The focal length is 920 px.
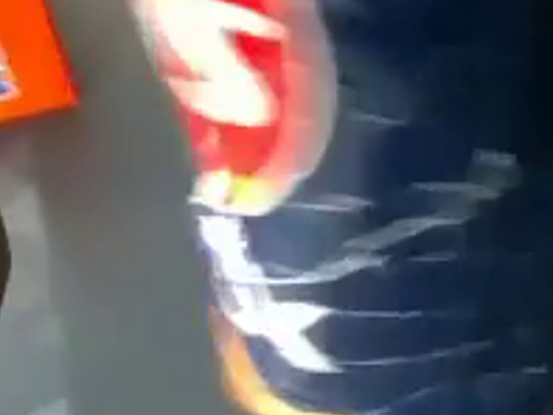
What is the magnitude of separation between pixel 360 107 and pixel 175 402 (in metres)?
0.160

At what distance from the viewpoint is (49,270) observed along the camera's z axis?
0.256 meters

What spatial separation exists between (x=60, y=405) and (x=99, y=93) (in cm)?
10.9

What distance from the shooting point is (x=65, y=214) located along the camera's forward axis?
10.53 inches

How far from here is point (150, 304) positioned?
9.67 inches

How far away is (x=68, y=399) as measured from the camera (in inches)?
9.04

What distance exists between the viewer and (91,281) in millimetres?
252

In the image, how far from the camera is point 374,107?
0.264 ft

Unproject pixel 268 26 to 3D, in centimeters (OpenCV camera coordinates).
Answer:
(-0.1, -1.5, 7.6)

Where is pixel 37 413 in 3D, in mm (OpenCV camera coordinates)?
(-59, 52, 228)

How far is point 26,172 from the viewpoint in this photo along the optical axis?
279mm

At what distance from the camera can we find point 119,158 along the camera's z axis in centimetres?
27.9

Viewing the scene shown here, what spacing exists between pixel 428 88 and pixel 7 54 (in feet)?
0.717

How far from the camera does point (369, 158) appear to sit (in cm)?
8.5

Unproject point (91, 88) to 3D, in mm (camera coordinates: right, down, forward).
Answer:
(-58, -37, 298)
